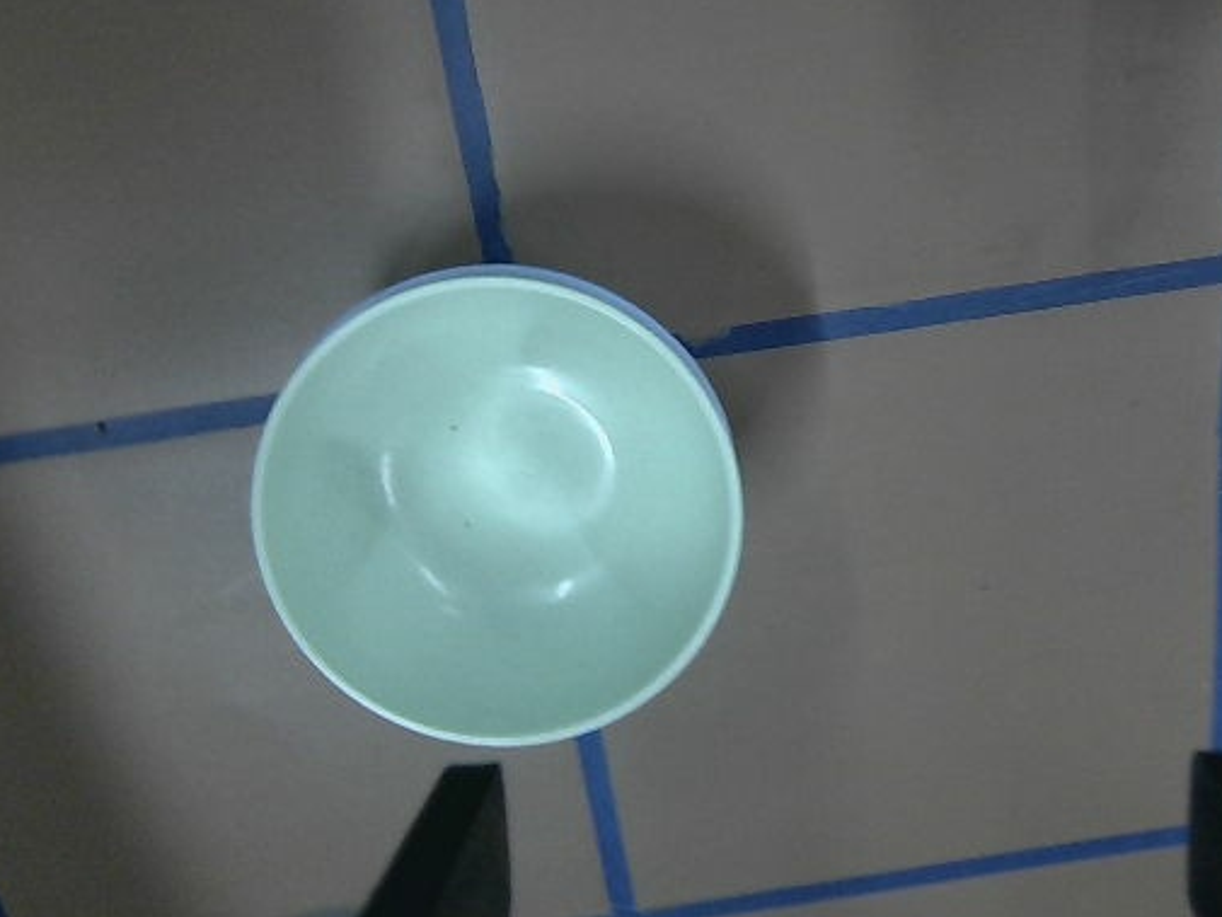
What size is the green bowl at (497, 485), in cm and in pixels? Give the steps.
True size: about 13.5 cm
Edge pixels: (252, 505), (741, 505)
Size in pixels = 741 - 252 = 489 px
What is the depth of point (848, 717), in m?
0.430
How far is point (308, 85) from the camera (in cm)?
33.9
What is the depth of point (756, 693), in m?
0.424
